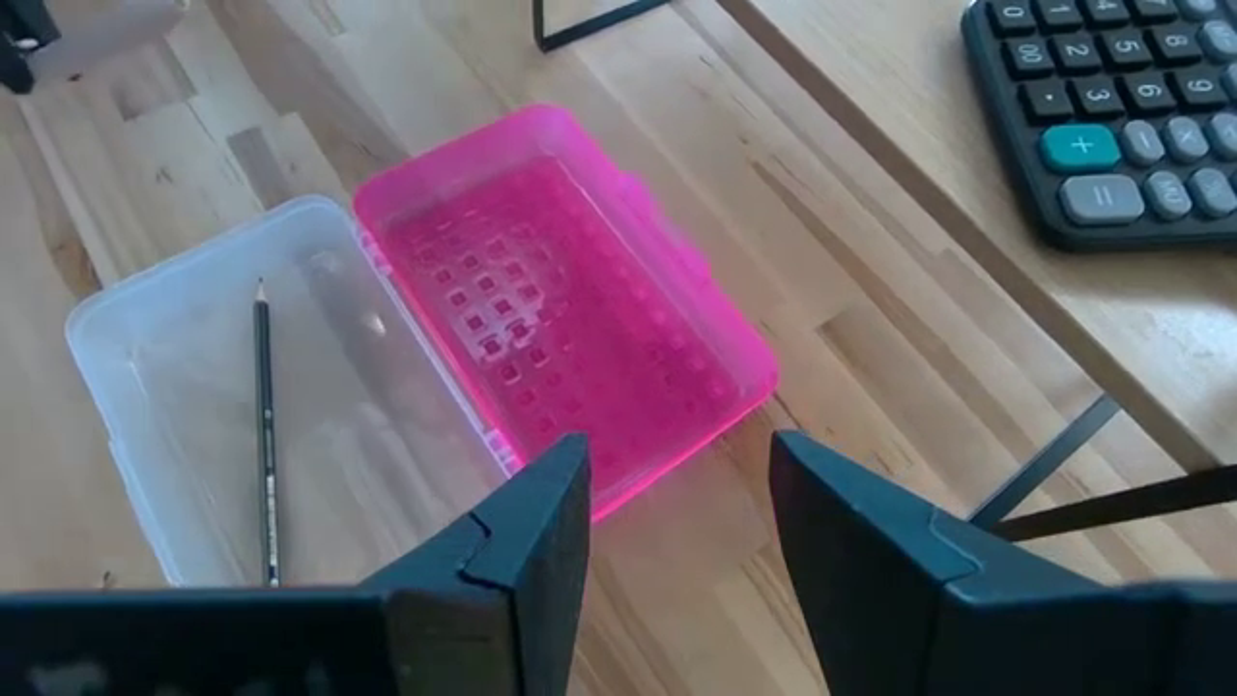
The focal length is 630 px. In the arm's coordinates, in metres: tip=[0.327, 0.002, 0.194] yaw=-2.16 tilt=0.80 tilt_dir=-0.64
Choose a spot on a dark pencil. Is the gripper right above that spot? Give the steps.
Dark pencil: pixel (259, 298)
Where the gripper would land: (625, 577)
Error right in the picture ≈ -0.197 m
Error up in the picture ≈ 0.139 m
Picture right, in the arm's axes = (cos(yaw), sin(yaw)) = (cos(-2.16), sin(-2.16)) = (-0.556, -0.831)
Picture up, in the arm's axes = (-sin(yaw), cos(yaw)) = (0.831, -0.556)
Move = error right × picture right + error up × picture up = -0.197 × (-0.556, -0.831) + 0.139 × (0.831, -0.556) = (0.225, 0.086) m
Goal = tip + move = (0.327, 0.002) + (0.225, 0.086) = (0.552, 0.088) m
Length of the move = √(0.225² + 0.086²) = 0.241 m
Lined up (within 0.02 m)? 0.241 ≥ 0.02, so no
